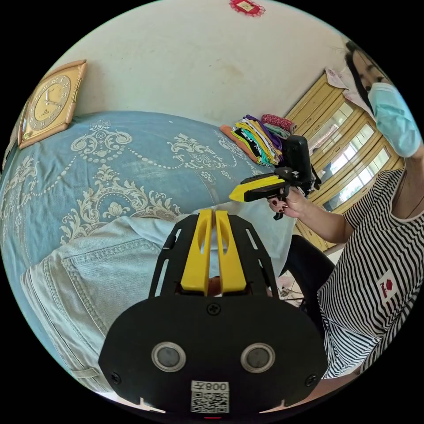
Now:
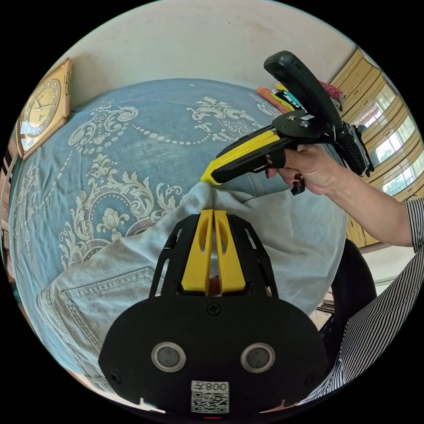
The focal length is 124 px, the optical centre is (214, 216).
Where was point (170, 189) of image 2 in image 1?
[158, 195]
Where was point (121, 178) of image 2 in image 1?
[123, 184]
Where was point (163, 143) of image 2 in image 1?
[152, 166]
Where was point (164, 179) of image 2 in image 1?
[154, 189]
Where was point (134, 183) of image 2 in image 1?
[133, 188]
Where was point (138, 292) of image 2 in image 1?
[139, 255]
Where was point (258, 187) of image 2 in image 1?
[216, 200]
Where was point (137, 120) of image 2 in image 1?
[132, 145]
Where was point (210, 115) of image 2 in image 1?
[183, 149]
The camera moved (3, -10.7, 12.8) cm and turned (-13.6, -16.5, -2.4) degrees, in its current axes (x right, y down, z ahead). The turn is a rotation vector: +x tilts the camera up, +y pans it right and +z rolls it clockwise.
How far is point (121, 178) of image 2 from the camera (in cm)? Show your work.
Same point in image 1: (123, 184)
Lens distortion: too large to triangulate
Estimated depth ≈ 22.6 cm
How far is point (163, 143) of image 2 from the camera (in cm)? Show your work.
Same point in image 1: (152, 166)
Lens distortion: too large to triangulate
Estimated depth ≈ 28.1 cm
